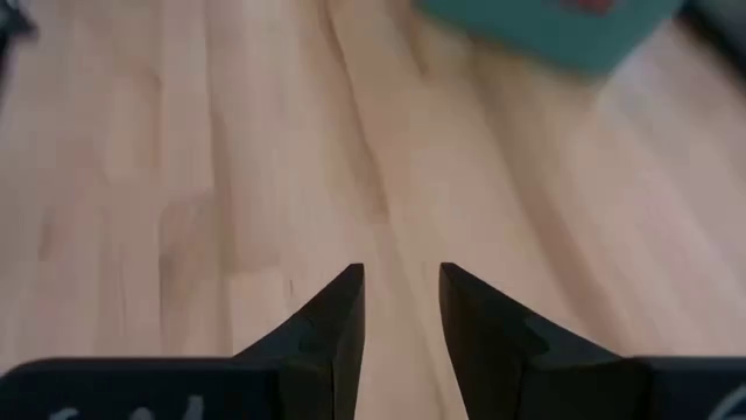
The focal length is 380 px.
what sideways move puts the gripper in line with the teal basket at x=581, y=33? No need to be exact.
Answer:
Right 18 cm
What's the approach-axis offset to the teal basket at x=581, y=33 from the fingertips? No need to be exact.
Answer:
28 cm
In the gripper frame, what's the up/down move from the current aim to the teal basket at x=581, y=33? No need to be exact.
Answer:
Up 9 cm
